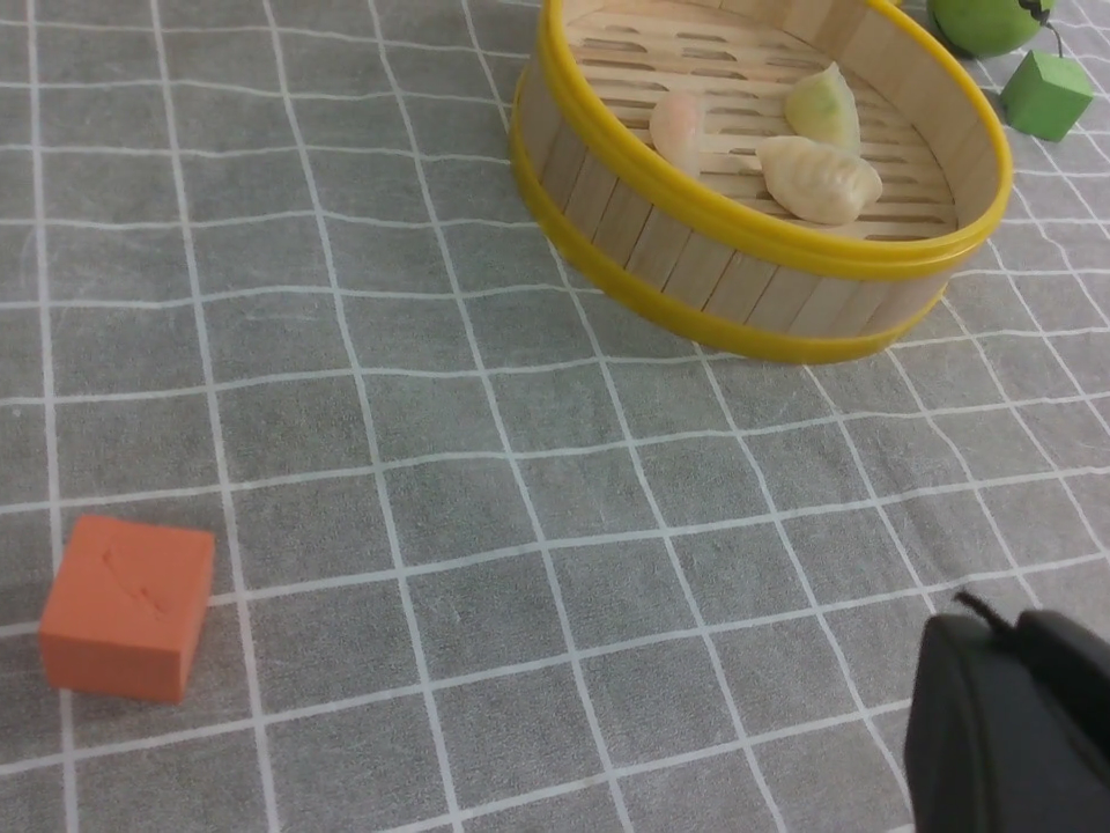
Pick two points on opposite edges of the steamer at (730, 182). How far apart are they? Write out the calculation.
True size ≈ 21.9 cm
Edge pixels: (517, 182), (1012, 182)
Size in the image = 1012 - 517 = 495 px
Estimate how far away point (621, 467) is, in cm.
39.8
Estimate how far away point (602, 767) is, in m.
0.322
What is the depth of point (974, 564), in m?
0.426
